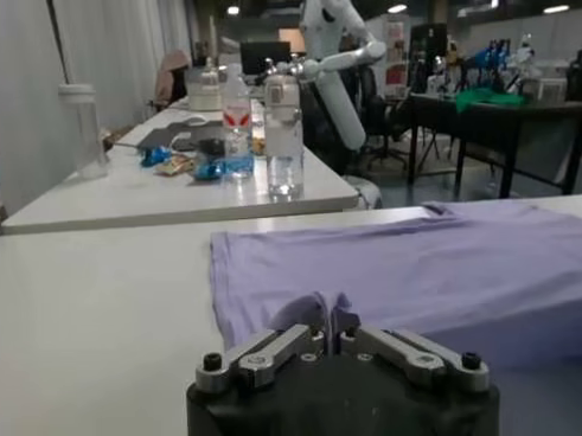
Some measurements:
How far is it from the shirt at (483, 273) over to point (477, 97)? 8 feet.
